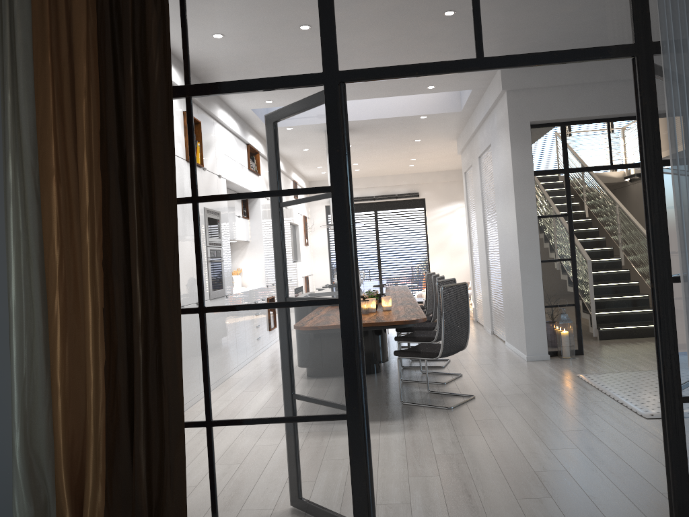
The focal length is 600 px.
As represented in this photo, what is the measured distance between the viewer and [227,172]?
277 centimetres

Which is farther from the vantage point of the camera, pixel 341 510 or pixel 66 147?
pixel 341 510

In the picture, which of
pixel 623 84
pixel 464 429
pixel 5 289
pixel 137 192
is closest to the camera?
pixel 137 192

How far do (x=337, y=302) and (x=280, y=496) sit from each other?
3.02 feet

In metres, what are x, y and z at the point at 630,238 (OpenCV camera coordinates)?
(4.25, -0.06, 8.89)

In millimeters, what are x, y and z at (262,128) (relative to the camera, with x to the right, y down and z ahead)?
(-382, -527, 2762)

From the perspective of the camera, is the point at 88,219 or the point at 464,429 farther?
the point at 464,429

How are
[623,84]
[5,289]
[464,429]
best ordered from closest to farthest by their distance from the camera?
[5,289] < [464,429] < [623,84]

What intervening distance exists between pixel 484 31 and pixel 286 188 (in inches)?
45.1

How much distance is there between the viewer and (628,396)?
4.81m

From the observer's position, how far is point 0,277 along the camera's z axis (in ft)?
8.57

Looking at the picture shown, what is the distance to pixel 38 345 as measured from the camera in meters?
2.51

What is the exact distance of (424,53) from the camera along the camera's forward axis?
2714mm

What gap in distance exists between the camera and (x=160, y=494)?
2.38 meters

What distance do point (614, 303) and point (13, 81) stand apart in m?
7.94

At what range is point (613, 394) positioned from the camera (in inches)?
194

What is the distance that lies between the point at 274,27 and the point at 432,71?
0.76 m

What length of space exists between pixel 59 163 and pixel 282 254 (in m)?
1.03

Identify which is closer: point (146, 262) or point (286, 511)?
point (146, 262)

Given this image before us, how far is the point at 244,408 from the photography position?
2.74 m

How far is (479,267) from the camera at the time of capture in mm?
9989

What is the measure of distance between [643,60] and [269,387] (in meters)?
2.22

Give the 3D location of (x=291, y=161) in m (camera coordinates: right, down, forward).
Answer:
(-0.25, -0.37, 2.75)
